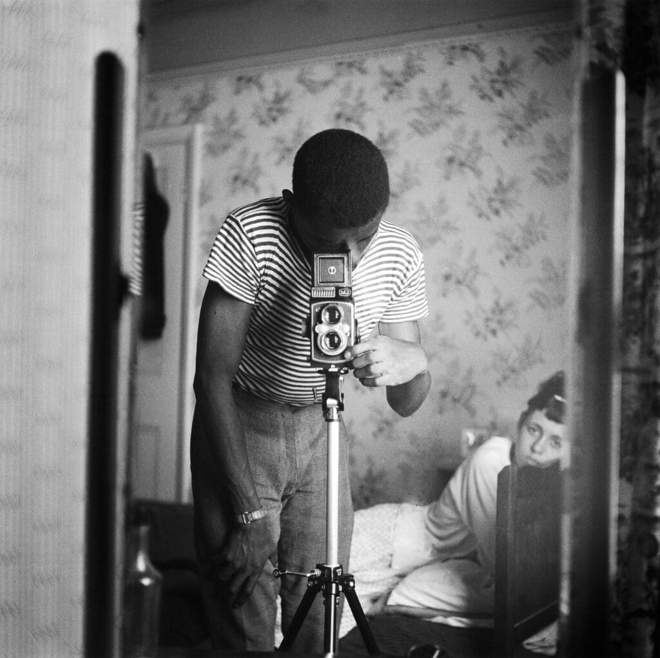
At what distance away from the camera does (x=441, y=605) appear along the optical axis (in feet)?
2.60

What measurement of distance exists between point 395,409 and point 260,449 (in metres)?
0.19

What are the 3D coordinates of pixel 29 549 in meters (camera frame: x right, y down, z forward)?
(-0.45, 0.33, 0.92)

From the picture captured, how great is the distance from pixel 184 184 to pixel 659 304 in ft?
2.17

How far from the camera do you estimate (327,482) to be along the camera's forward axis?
29.9 inches

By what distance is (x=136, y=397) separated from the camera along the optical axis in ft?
2.59

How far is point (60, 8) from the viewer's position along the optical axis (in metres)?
0.92

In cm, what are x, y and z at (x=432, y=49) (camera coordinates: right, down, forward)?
(14, -39, 85)

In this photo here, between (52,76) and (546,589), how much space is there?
3.26 ft

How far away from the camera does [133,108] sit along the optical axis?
0.82 metres

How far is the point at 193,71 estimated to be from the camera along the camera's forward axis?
0.90m

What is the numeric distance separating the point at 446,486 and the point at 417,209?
0.39m

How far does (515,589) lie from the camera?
777 millimetres

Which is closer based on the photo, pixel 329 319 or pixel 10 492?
pixel 329 319

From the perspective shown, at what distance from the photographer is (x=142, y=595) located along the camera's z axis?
0.80m

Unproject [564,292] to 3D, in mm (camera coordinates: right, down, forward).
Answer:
(304, -47, 792)

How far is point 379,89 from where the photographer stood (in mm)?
879

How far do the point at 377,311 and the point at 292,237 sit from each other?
0.49 feet

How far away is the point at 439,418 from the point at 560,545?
223mm

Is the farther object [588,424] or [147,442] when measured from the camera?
[147,442]
